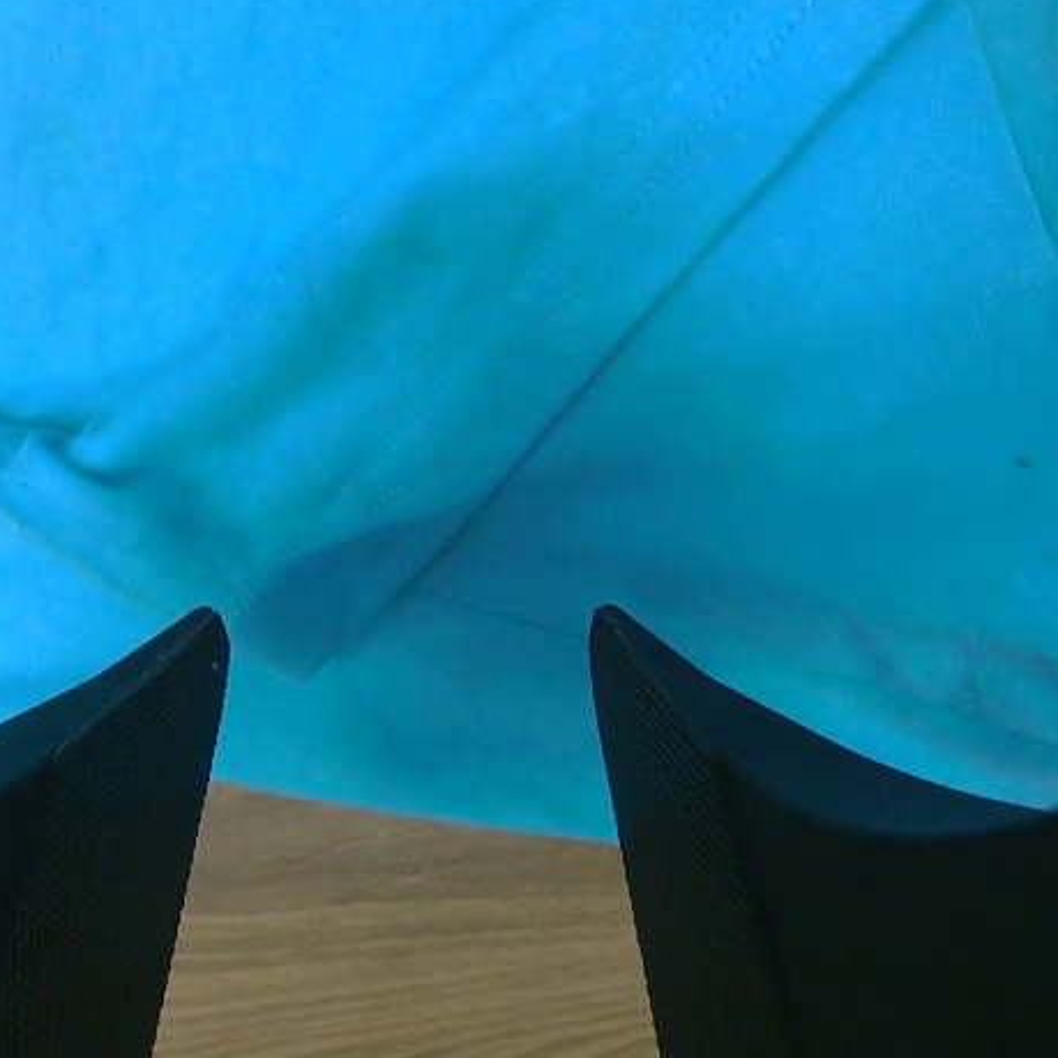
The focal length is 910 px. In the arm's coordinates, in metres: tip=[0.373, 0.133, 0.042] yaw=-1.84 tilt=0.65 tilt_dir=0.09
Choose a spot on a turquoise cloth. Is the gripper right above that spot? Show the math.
Turquoise cloth: pixel (420, 307)
Spot straight below the gripper: (444, 575)
Error right in the picture ≈ -0.004 m
Error up in the picture ≈ 0.051 m
Picture right, in the arm's axes = (cos(yaw), sin(yaw)) = (cos(-1.84), sin(-1.84)) = (-0.266, -0.964)
Picture up, in the arm's axes = (-sin(yaw), cos(yaw)) = (0.964, -0.266)
Move = error right × picture right + error up × picture up = -0.004 × (-0.266, -0.964) + 0.051 × (0.964, -0.266) = (0.050, -0.010) m
Goal = tip + move = (0.373, 0.133) + (0.050, -0.010) = (0.423, 0.123) m
Distance to move = √(0.050² + (-0.010)²) = 0.051 m
Lined up (within 0.02 m)? 0.051 ≥ 0.02, so no
